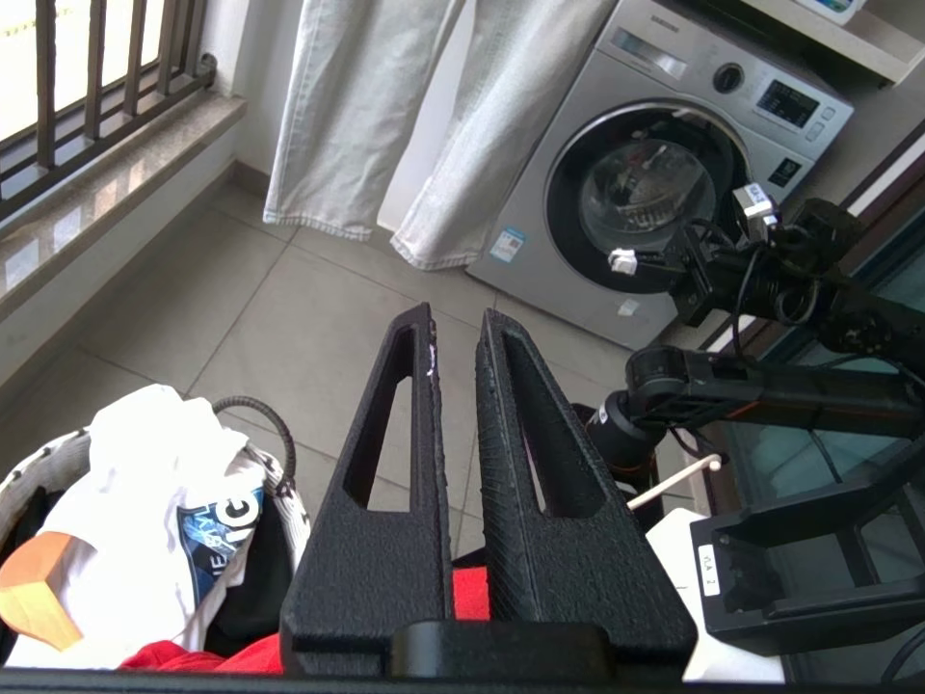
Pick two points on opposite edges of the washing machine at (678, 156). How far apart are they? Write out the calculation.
True span ≈ 77.5 cm
Opposite edges: (583, 326), (745, 39)
Apparent span = sqrt((745 - 583)^2 + (326 - 39)^2) = 330 px
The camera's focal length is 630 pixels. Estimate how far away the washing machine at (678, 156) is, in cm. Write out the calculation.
Depth = focal length * true span / apparent span = 630 * 77.5 / 330 = 148.0 cm
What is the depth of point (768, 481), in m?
1.633
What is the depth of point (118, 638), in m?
0.588
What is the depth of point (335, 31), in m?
0.860
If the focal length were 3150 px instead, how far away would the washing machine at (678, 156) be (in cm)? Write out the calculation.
Depth = focal length * true span / apparent span = 3150 * 77.5 / 330 = 739.8 cm
